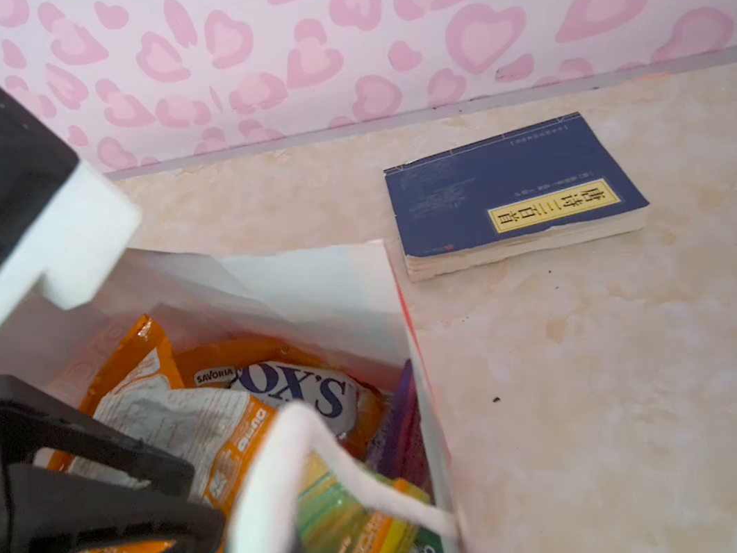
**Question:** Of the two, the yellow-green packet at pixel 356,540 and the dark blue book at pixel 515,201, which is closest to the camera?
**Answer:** The yellow-green packet.

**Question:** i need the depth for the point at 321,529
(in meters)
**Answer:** 0.145 meters.

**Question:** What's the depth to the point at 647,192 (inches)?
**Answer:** 17.8 inches.

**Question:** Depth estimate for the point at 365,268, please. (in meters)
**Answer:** 0.162 meters.

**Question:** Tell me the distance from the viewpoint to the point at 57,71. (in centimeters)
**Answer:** 50.9 centimeters.

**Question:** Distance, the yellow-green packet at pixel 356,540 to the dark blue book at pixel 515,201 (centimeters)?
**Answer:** 36.2 centimeters.

